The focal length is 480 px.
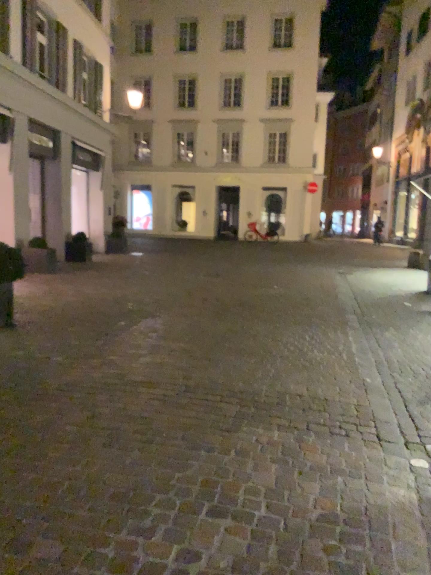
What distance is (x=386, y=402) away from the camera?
11.9 feet

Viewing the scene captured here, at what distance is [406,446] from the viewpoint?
294 centimetres

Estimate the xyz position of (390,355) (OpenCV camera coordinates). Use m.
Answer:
(1.75, 0.73, 4.79)

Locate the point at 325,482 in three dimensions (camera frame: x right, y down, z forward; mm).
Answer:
(573, 1042, 2488)

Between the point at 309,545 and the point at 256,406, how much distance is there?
4.61 feet

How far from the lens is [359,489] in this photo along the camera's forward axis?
245cm

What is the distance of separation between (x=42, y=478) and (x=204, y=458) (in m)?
0.85

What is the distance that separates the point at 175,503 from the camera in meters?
2.25

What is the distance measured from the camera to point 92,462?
102 inches

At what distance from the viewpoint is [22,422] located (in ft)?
10.1

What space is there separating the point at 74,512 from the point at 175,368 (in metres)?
1.99

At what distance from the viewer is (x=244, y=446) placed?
2.82m

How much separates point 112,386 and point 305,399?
1.47 m

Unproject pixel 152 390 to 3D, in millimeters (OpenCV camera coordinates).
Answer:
(-466, 824, 3621)

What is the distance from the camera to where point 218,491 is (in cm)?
235

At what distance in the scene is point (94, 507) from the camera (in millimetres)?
2209
